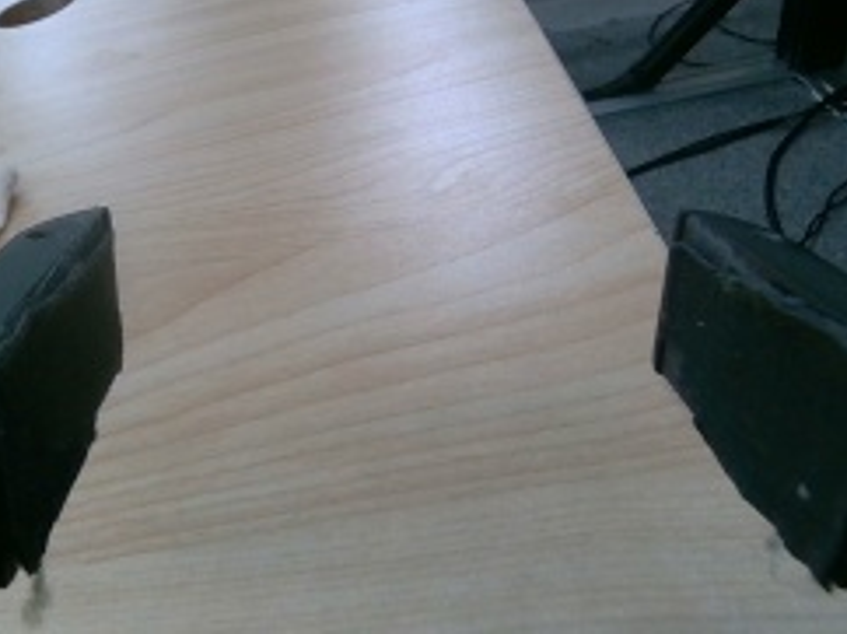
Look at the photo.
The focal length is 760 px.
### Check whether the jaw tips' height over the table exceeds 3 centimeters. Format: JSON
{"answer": true}

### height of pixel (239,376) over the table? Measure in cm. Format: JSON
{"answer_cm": 0.0}

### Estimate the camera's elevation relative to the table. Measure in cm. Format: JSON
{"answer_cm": 13.6}

